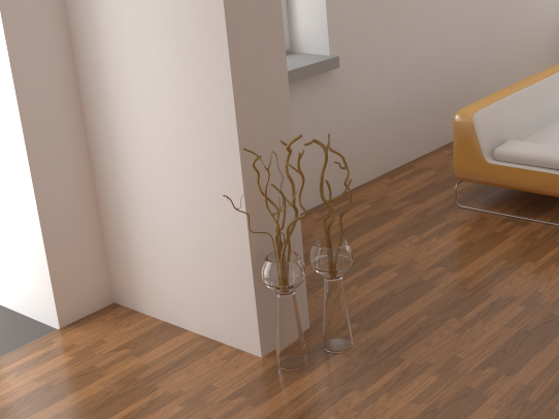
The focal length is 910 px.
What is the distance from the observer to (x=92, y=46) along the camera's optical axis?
4.55m

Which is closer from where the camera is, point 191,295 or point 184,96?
point 184,96

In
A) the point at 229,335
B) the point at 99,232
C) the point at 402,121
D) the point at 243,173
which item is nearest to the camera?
the point at 243,173

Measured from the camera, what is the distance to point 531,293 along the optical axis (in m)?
4.75

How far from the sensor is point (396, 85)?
6726mm

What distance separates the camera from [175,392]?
4.20 metres

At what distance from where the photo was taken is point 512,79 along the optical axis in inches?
315

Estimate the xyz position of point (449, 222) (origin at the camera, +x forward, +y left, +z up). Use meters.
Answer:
(5.79, -1.09, -0.08)

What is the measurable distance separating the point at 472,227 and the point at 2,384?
9.43 feet

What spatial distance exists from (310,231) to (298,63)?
110cm

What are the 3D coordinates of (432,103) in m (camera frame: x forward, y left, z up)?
(7.12, -1.21, 0.83)

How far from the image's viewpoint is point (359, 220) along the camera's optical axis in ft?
19.6

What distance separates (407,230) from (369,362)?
5.32 ft

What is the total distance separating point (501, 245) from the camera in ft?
17.6

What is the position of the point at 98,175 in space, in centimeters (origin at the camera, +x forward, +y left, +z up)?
(487, 93, 18)

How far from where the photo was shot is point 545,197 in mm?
6041

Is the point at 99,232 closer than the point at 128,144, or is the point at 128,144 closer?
the point at 128,144

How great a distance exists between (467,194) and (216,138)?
264cm

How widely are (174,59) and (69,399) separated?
5.24 feet

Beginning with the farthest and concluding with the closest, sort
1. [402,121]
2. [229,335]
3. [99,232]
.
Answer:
[402,121] > [99,232] > [229,335]

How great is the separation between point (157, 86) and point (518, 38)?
15.2 feet

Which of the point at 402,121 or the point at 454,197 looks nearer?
the point at 454,197

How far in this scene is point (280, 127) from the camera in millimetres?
4217
